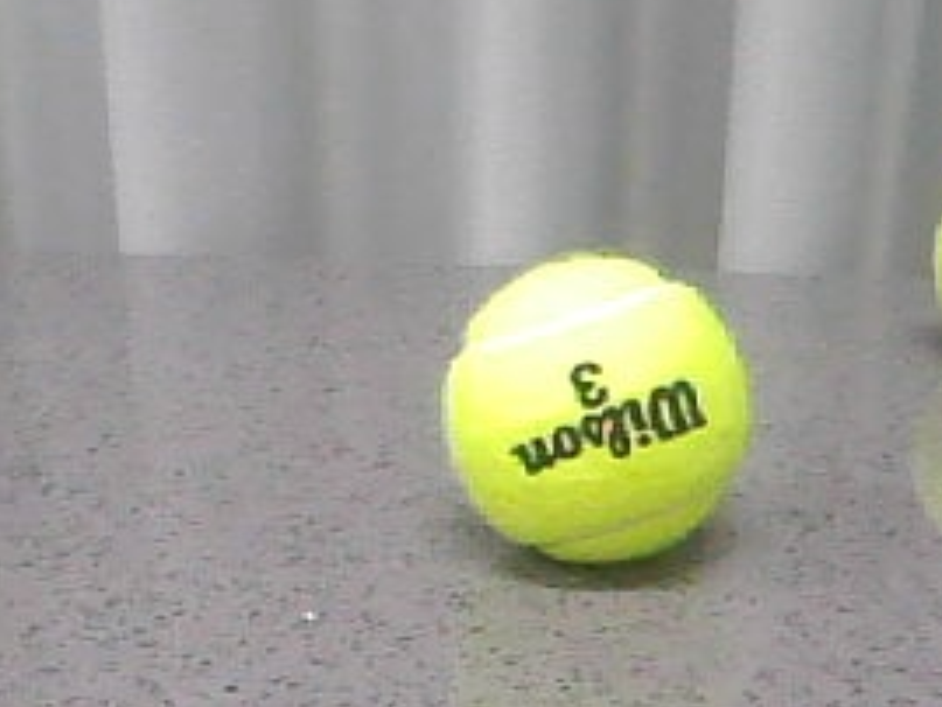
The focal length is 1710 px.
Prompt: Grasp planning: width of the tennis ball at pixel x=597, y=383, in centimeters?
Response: Probably around 6.6 centimeters.

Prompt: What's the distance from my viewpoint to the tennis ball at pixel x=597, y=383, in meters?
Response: The tennis ball at pixel x=597, y=383 sits about 0.359 meters away.

